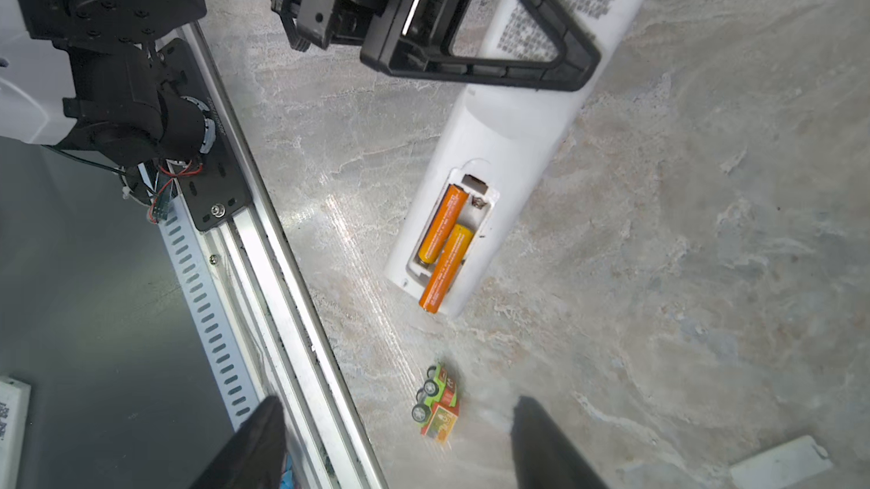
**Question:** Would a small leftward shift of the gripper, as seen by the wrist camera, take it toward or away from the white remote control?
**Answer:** away from

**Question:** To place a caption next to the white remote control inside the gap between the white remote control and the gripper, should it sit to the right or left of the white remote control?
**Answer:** left

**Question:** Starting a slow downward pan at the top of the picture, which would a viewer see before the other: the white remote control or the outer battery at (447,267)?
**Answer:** the white remote control

